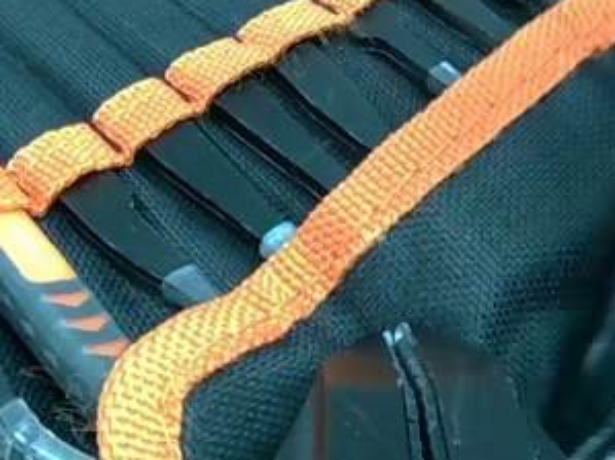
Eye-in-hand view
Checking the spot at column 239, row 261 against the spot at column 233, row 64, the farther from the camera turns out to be the spot at column 233, row 64.
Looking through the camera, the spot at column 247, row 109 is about 12.9cm away.
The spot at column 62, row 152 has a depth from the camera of 12.0cm.
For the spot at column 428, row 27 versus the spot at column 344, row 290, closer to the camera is the spot at column 344, row 290.
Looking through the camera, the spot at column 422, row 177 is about 11.3cm away.
